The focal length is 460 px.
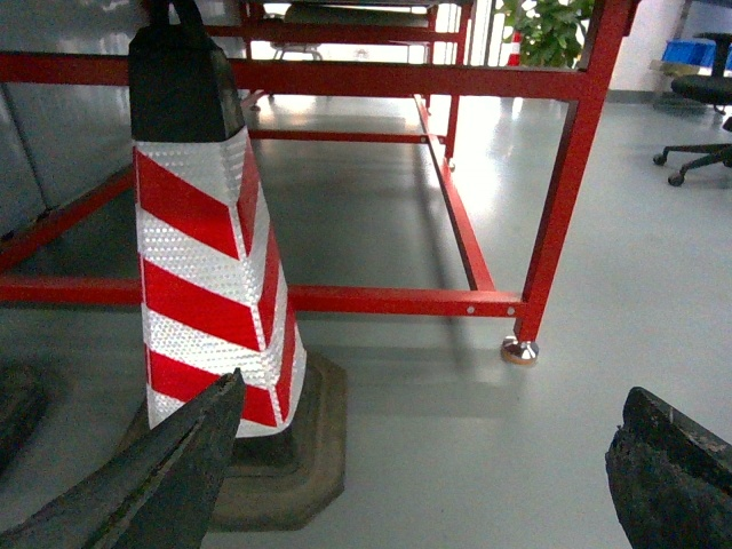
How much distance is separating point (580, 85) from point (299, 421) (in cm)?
68.1

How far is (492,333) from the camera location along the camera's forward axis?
1.07 metres

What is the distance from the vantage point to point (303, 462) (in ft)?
2.34

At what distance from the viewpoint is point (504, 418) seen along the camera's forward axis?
2.797ft

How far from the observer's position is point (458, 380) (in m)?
0.93

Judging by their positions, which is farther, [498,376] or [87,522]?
[498,376]

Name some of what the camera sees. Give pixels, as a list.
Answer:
- office chair (700, 98)

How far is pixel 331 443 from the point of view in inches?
29.63

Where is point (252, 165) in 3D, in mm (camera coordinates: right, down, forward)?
(-156, -151, 584)

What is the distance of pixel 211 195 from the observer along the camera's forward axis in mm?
519

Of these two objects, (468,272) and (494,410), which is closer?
(494,410)

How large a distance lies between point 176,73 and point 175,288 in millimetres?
245

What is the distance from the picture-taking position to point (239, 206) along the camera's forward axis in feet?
1.77

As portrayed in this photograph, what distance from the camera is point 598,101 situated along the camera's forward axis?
2.293ft

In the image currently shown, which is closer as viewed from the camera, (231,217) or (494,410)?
(231,217)

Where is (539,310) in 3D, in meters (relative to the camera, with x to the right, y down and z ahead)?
(0.330, 0.054, 0.920)

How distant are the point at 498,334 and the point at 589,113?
52.3 centimetres

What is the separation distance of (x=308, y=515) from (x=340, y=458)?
9.9cm
